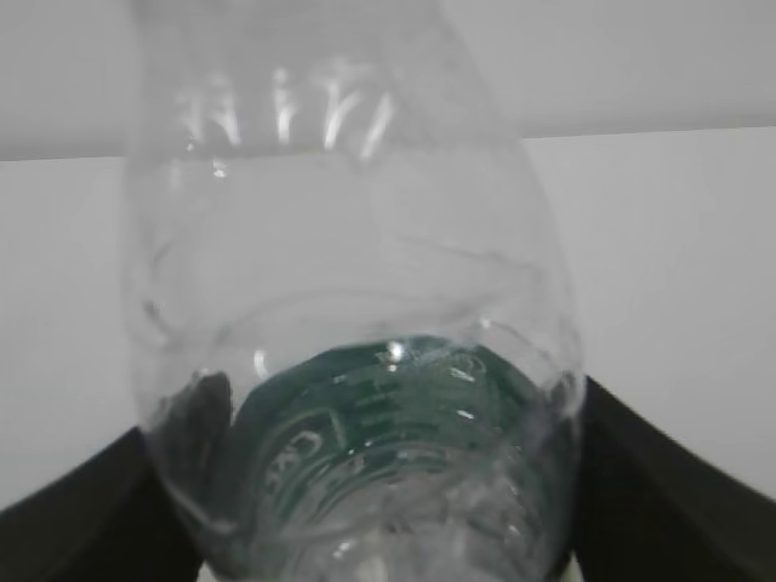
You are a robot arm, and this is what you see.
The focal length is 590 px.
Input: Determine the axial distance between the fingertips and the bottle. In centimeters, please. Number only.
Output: 26.2
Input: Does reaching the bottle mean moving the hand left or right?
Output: left
